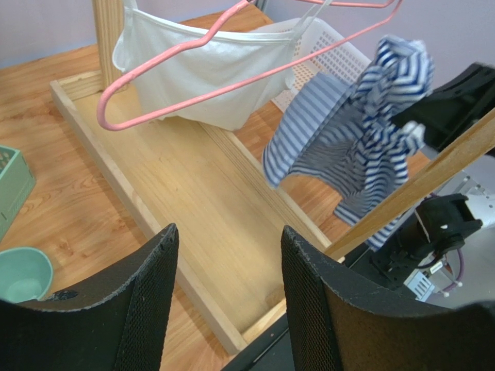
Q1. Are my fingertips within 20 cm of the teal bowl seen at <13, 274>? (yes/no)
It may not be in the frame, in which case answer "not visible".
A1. No.

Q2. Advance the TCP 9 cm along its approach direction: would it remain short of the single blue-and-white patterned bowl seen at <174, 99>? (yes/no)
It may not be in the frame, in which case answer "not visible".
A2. not visible

